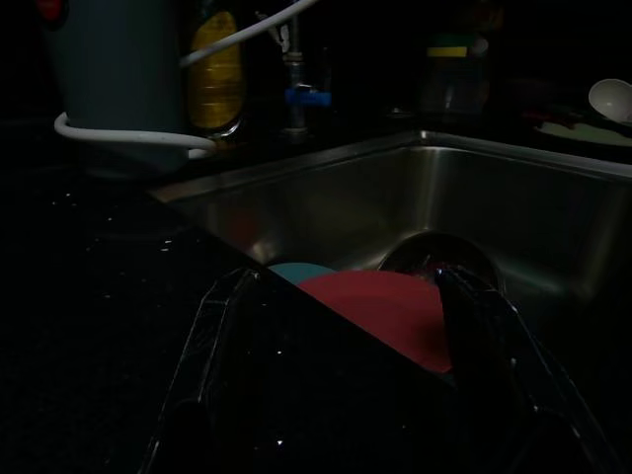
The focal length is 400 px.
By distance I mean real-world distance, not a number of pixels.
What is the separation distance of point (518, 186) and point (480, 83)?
28.1cm

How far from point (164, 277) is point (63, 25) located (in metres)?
0.254

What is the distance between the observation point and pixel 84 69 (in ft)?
1.136

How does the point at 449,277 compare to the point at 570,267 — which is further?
the point at 570,267

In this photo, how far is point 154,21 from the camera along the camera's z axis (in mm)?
357

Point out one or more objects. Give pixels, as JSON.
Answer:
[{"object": "pink plate", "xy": [389, 311]}]

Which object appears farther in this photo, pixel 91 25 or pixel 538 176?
pixel 538 176

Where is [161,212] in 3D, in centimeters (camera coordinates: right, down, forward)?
(-12.8, -1.6, 32.6)

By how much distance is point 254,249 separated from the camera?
49.6cm

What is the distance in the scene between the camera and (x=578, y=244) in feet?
1.824

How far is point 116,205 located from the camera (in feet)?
1.110

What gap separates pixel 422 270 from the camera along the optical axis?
524mm

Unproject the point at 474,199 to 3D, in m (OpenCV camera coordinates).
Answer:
(0.254, -0.053, 0.652)

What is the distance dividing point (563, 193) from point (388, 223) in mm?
256

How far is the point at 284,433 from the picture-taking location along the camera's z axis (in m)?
0.134

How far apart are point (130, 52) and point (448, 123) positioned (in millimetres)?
548

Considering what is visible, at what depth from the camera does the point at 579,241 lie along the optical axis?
21.83 inches

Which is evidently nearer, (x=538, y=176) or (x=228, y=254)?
(x=228, y=254)
